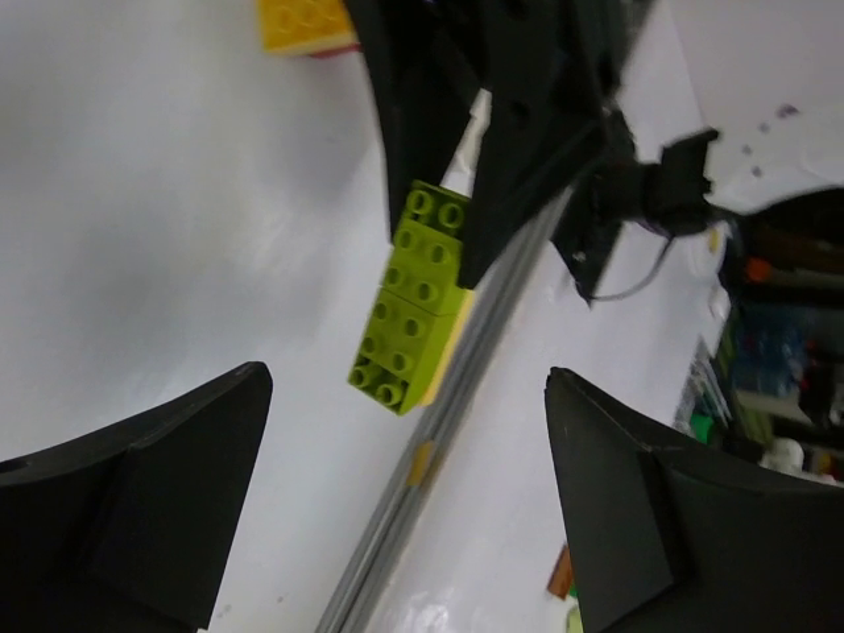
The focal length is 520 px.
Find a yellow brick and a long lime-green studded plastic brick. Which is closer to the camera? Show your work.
Yellow brick: at (297, 27), depth ≈ 28.6 cm
Long lime-green studded plastic brick: at (420, 300), depth ≈ 21.2 cm
Comparison: 21.2 < 28.6
Closer: long lime-green studded plastic brick
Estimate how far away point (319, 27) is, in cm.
28.2
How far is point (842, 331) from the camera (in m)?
3.702
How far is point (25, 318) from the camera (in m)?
0.234
